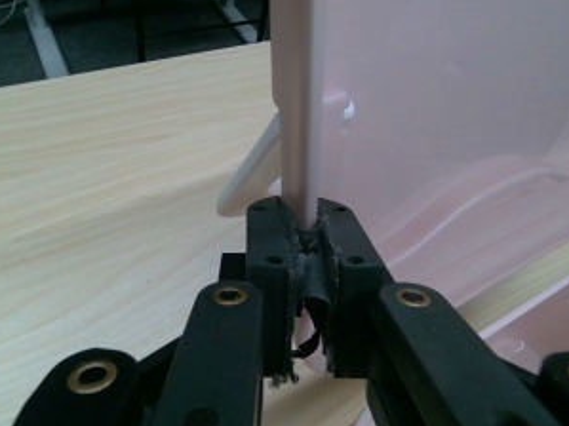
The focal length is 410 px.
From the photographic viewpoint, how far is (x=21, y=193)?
0.986ft

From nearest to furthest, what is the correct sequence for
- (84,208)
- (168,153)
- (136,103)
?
(84,208)
(168,153)
(136,103)

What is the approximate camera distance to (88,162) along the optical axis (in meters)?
0.332

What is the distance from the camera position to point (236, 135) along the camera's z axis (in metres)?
0.386

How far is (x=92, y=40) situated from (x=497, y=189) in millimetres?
1666

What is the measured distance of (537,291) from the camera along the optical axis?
1.124 feet

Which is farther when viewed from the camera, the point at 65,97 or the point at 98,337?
the point at 65,97

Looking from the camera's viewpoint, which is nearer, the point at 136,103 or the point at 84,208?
the point at 84,208

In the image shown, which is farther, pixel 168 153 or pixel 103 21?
pixel 103 21

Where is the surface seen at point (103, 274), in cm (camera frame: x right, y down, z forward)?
(-12.3, 4.2, 27.4)

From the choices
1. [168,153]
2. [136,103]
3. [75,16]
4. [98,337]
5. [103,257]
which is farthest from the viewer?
[75,16]

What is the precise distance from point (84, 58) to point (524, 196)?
1.579 meters

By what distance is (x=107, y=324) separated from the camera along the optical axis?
0.832ft

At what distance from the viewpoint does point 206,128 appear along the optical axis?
1.261 ft

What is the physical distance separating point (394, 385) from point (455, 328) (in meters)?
0.014

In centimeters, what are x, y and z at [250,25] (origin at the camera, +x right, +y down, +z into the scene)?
(-14.7, -78.9, 172.9)

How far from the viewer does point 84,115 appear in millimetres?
365

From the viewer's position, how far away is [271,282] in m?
0.081

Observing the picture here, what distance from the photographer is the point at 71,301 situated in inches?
10.15

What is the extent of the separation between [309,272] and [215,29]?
72.19 inches

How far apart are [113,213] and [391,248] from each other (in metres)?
0.214

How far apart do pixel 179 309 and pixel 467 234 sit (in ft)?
0.586

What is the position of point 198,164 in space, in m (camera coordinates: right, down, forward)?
(-0.075, -0.042, 0.354)
